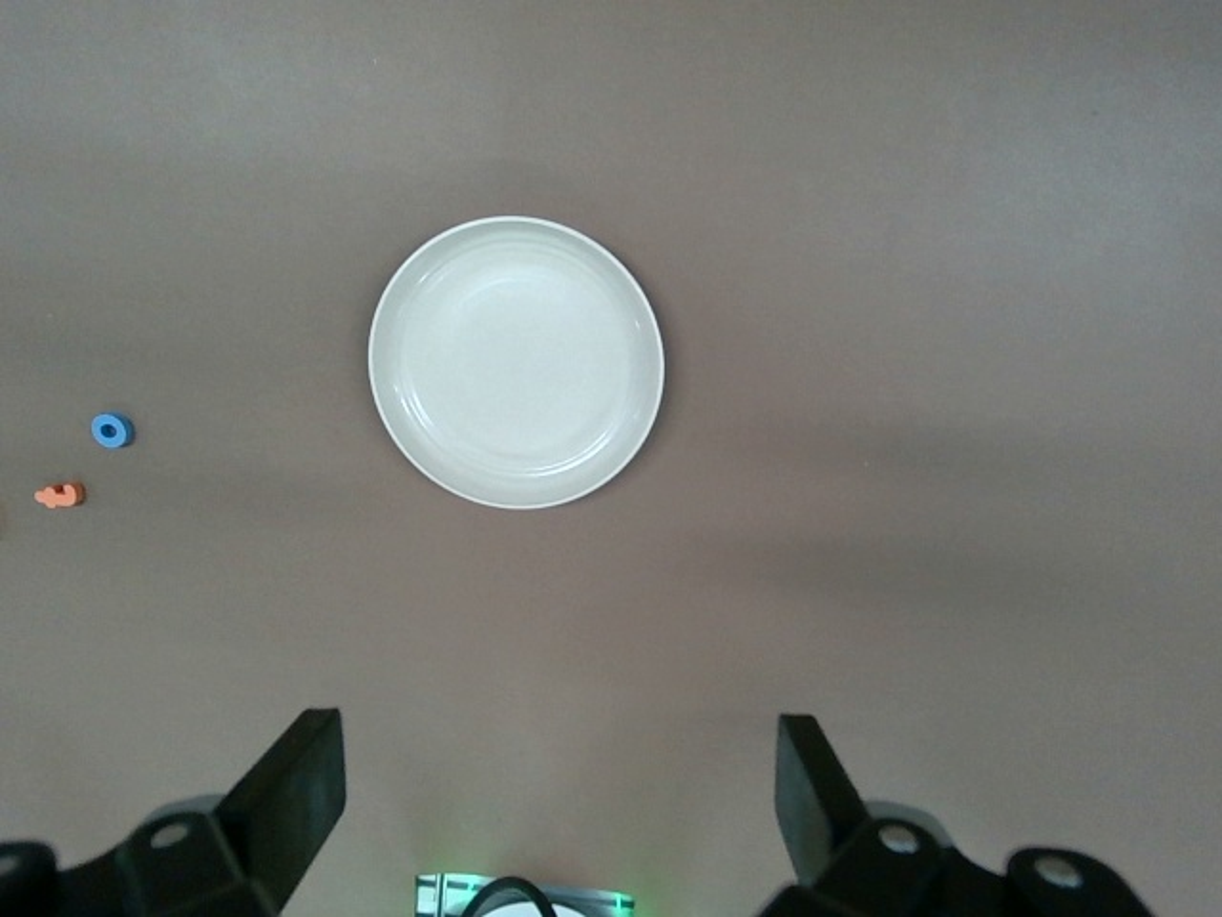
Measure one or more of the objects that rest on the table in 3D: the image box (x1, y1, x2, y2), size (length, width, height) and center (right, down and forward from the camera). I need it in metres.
- white plate: [369, 216, 664, 508], [0.195, 0.194, 0.019], [-0.064, -0.063, 0.514] m

